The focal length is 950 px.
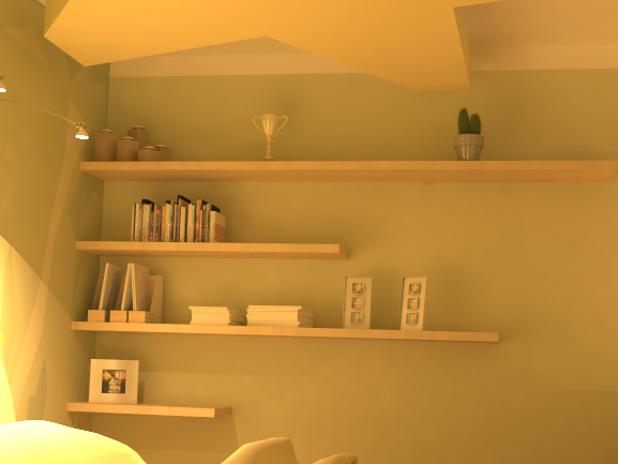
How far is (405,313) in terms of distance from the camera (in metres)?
4.53

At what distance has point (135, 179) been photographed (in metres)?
5.03

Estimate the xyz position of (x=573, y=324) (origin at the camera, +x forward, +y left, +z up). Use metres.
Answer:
(4.54, -1.28, -0.45)

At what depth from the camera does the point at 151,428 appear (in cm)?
487

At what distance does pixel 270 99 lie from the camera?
16.4ft

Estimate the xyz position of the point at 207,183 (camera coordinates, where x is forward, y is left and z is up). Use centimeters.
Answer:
(500, 53, 25)

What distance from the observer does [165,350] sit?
4.92m

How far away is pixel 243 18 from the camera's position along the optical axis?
383 cm

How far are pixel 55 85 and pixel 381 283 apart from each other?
183cm

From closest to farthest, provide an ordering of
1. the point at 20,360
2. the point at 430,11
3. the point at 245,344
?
the point at 430,11 < the point at 20,360 < the point at 245,344

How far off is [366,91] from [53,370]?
2078mm

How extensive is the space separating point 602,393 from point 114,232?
8.60 feet

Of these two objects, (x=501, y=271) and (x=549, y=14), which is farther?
(x=501, y=271)

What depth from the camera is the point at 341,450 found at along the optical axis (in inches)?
184

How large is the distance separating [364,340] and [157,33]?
5.82 feet

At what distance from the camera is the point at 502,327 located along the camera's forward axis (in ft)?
15.1

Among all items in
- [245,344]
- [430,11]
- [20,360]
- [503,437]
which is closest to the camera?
[430,11]

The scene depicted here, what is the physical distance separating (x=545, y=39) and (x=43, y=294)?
2.67m

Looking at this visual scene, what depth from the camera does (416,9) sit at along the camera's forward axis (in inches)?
143

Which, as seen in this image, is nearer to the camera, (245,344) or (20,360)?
(20,360)

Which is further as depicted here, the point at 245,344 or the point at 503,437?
the point at 245,344

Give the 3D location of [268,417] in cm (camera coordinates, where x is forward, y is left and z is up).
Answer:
(476, 21, -94)

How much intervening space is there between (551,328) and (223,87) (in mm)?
2093
